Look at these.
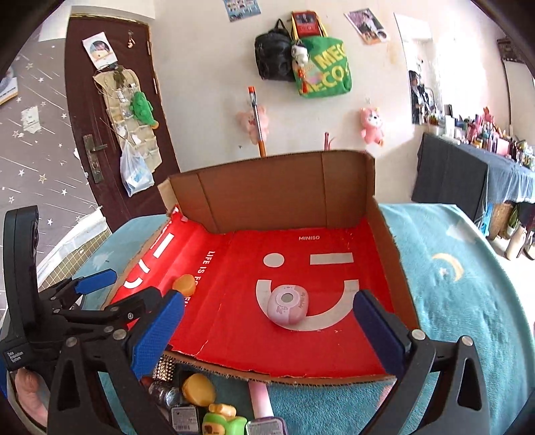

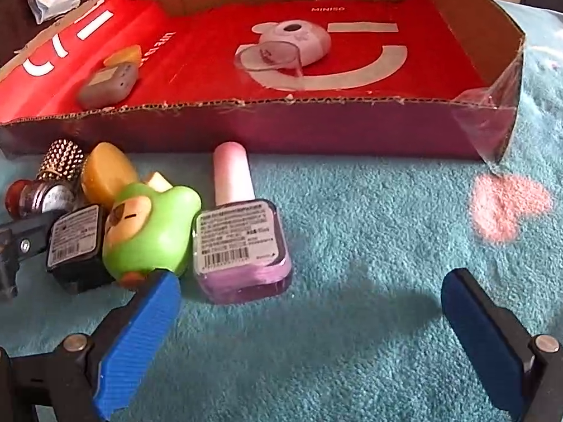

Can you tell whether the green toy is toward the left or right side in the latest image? left
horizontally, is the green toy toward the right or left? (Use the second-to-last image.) left
